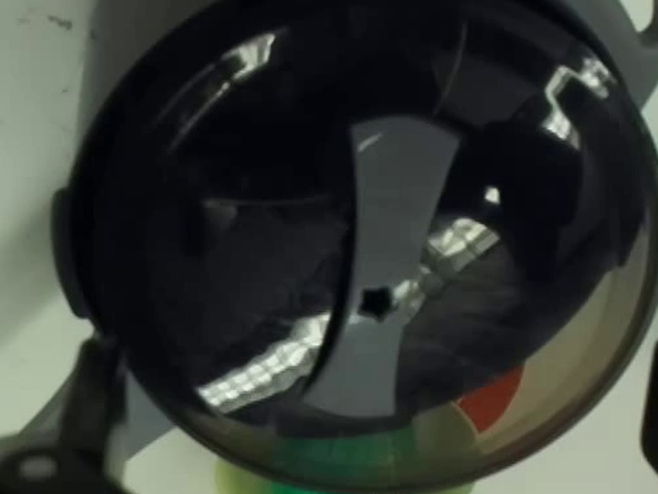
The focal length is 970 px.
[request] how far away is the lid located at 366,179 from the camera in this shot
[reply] 16 cm
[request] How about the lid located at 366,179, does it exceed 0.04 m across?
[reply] yes
